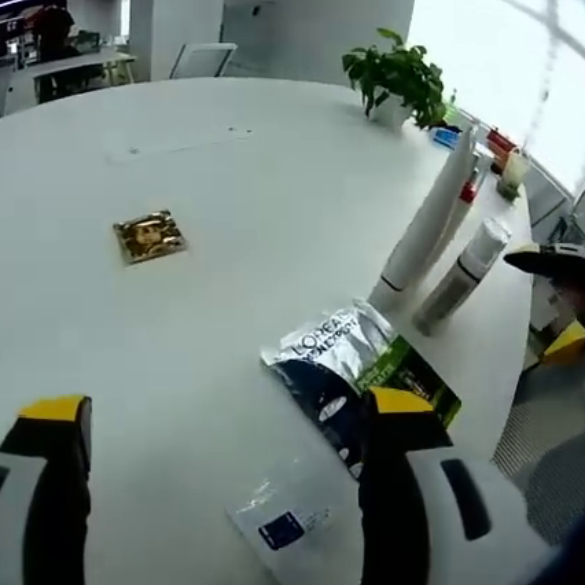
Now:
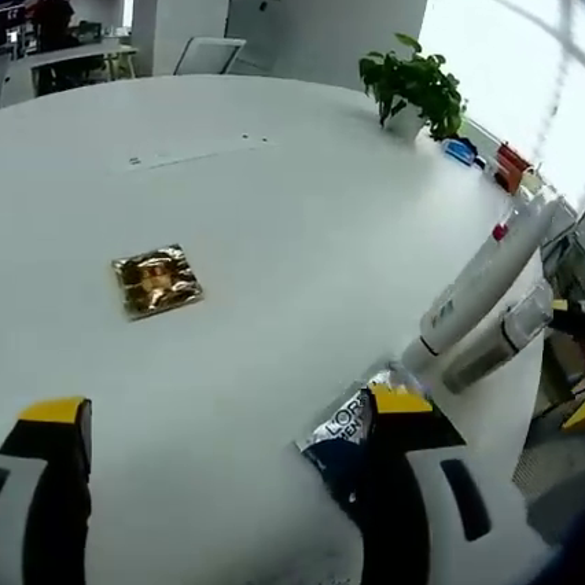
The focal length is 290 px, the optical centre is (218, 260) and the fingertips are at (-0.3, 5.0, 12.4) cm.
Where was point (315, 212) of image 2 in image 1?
[293, 186]
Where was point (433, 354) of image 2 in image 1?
[396, 291]
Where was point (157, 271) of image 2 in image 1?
[150, 229]
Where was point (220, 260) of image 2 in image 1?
[207, 227]
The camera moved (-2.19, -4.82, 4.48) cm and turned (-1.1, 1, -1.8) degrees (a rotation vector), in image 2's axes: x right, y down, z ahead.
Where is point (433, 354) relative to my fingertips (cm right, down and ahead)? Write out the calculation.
In image 1: (396, 291)
Lens distortion: too large to triangulate
Estimated depth ≈ 17.7 cm
Right of the camera ≈ 17.3 cm
Down from the camera ≈ 7.6 cm
Offset = (right, down, depth) − fingertips = (17.3, 7.6, 17.7) − (-0.3, 5.0, 12.4) = (17.6, 2.6, 5.3) cm
Between the fingers? no
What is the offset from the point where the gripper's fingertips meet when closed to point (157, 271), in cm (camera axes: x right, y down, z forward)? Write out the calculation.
In image 1: (150, 229)
Lens distortion: small
Corrected for the turn = (150, 229) rotated by (1.1, -1, 1.8) degrees = (146, 221)
Shift in y = 221 − 271 = -50 px
Pixels from centre = 221 − 260 = -39 px
Depth = (focal length × move down − pixels from centre × move ahead) / shift = (290 × (-4.82) − (-39) × 4.48) / (-50) = (-1397.8 − (-174.72)) / (-50) = -1223.08 / (-50) = 24.5 cm
Right of the camera = (x − centre x) × depth / focal length = (157 − 218) × 24.5 / 290 = -5.2 cm
Down from the camera = (y − centre y) × depth / focal length = (271 − 260) × 24.5 / 290 = 0.9 cm
Offset = (right, down, depth) − fingertips = (-5.2, 0.9, 24.5) − (-0.3, 5.0, 12.4) = (-4.9, -4.1, 12.1) cm
Between the fingers? no
